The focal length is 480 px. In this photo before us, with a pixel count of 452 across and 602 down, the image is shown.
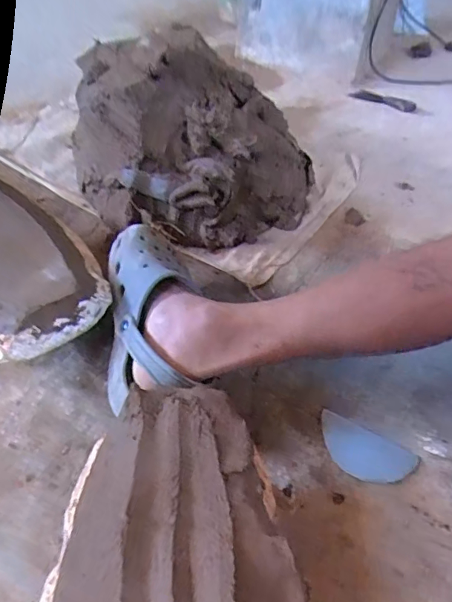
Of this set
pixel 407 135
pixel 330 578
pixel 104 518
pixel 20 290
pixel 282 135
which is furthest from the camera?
pixel 407 135

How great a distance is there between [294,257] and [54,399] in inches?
15.96

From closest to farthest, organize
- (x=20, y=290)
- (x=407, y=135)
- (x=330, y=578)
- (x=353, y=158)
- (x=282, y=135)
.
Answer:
(x=330, y=578) < (x=20, y=290) < (x=282, y=135) < (x=353, y=158) < (x=407, y=135)

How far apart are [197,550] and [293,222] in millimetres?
562

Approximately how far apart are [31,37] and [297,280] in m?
1.08

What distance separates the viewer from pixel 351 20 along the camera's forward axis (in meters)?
1.30

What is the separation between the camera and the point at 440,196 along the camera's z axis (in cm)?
94.7

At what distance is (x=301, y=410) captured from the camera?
1.844 feet

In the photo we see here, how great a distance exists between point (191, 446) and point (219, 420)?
0.03 metres

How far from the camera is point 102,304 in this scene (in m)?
0.57

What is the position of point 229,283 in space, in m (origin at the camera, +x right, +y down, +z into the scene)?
(0.005, -0.027, 0.721)

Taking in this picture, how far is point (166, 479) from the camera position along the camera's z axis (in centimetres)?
41.0

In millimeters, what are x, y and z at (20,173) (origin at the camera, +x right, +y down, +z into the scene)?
(-387, -240, 913)

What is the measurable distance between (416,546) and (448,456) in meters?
0.11

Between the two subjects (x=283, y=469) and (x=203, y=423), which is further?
(x=283, y=469)

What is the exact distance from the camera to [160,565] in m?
0.37

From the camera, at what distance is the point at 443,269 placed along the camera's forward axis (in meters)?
0.51

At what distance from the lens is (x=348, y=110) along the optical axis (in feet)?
4.03

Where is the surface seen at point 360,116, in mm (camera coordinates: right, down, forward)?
(331, -454, 1197)

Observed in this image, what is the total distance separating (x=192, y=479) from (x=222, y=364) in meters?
0.13

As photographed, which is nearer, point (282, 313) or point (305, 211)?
point (282, 313)

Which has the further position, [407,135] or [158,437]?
[407,135]

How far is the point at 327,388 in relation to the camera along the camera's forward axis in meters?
0.59
